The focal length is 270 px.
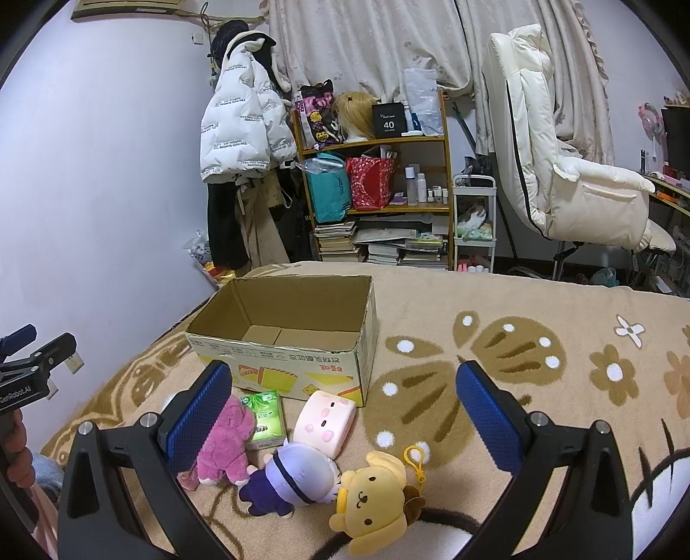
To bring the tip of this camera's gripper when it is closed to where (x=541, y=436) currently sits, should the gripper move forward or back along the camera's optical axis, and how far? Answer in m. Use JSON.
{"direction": "back", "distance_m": 0.078}

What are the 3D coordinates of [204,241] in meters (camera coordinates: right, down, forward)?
(-0.735, -0.231, 1.247)

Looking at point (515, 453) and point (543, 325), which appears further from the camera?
point (543, 325)

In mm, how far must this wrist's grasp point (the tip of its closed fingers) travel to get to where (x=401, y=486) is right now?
179

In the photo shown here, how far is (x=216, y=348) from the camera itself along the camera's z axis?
0.310 meters

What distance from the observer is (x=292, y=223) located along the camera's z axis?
4.515ft

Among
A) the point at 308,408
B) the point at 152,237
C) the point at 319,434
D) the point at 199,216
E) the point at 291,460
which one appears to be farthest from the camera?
the point at 199,216

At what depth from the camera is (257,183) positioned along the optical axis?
1179 mm

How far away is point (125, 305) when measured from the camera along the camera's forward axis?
94.6 centimetres

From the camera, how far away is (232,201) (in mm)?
1141

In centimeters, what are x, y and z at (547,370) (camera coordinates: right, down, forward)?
(29.9, 12.4, 29.2)

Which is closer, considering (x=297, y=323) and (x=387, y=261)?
(x=297, y=323)

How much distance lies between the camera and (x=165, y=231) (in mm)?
1119

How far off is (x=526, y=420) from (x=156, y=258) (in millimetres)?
1444

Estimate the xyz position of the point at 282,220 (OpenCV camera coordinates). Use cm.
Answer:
(-32.4, -34.3, 133.8)

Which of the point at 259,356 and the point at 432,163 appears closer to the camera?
the point at 259,356

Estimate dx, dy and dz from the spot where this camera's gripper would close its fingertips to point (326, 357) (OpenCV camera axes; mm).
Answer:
(-20, 39, 142)

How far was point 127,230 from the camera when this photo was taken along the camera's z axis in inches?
36.36

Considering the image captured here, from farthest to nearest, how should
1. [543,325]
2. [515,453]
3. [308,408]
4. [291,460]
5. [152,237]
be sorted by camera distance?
[152,237]
[543,325]
[308,408]
[291,460]
[515,453]

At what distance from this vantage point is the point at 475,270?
1180 mm

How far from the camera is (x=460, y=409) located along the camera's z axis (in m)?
0.286

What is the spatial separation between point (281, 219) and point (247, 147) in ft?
1.578

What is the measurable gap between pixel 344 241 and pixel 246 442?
1121 millimetres

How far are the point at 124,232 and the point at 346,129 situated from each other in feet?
3.848

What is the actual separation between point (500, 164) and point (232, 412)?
1.116 m

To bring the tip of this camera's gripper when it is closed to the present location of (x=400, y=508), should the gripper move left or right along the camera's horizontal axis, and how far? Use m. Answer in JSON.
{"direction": "right", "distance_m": 0.050}

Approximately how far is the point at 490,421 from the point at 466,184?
1148 mm
